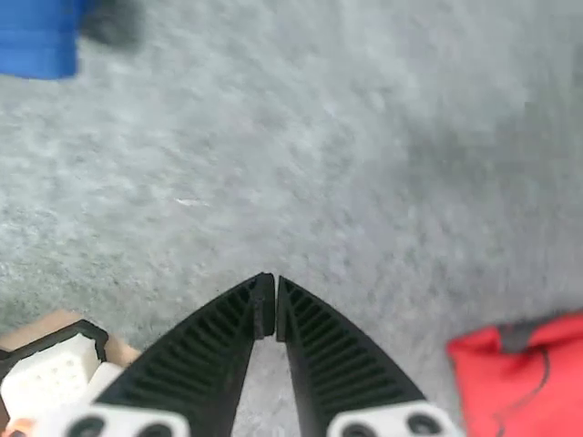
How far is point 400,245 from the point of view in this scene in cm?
19.5

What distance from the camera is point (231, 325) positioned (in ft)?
0.36

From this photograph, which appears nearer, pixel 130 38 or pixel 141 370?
pixel 141 370

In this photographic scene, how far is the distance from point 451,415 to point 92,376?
0.21 metres

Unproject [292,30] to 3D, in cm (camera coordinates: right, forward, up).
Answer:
(-0.3, 15.6, 7.1)

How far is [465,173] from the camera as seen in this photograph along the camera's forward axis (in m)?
0.18

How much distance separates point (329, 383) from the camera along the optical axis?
0.09 meters

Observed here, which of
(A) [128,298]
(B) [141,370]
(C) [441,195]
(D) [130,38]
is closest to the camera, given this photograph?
(B) [141,370]

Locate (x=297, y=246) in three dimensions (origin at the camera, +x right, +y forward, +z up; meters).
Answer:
(-0.001, 0.197, -0.013)

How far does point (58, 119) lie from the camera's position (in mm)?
174

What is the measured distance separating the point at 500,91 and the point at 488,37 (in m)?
0.02

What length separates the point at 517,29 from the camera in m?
0.15

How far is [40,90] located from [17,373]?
0.15m

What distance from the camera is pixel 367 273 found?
203 millimetres

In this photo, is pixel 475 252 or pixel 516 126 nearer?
pixel 516 126

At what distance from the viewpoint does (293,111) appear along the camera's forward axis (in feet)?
0.55

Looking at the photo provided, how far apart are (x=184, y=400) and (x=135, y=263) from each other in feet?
0.45
